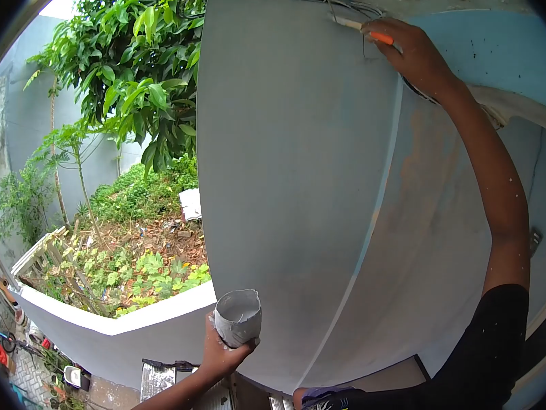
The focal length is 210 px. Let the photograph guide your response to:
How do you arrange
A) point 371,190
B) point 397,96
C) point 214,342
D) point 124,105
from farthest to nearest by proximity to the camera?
point 124,105
point 371,190
point 397,96
point 214,342

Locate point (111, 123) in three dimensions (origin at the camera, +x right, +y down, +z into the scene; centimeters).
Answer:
(-227.4, -114.9, 213.5)

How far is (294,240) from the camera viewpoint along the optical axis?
0.506 m

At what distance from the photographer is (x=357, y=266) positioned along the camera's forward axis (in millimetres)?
572

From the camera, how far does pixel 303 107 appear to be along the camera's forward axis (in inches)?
14.14

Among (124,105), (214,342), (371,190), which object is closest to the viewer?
(214,342)

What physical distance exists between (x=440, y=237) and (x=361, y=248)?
355 mm

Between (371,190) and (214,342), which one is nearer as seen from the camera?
(214,342)

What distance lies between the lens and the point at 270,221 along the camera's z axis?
0.469 m

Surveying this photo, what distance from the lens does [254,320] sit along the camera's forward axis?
0.315 metres

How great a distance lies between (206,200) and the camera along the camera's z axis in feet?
1.385

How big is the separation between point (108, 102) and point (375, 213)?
1.474 m

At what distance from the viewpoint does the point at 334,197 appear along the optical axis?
461mm

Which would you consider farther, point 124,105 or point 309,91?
point 124,105

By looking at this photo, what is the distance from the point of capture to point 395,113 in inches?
14.84

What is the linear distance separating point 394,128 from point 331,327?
2.544 ft

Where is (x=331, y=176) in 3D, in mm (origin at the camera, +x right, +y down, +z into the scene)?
(124, -60, 432)

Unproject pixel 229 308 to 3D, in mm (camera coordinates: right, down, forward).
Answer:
(-86, 200, 367)

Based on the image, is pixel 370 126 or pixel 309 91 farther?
pixel 370 126

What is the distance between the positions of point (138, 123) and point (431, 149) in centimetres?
140.1

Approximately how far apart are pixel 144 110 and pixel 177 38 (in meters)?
0.667

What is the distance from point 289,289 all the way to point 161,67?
1737mm

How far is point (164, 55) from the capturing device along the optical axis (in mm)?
1047
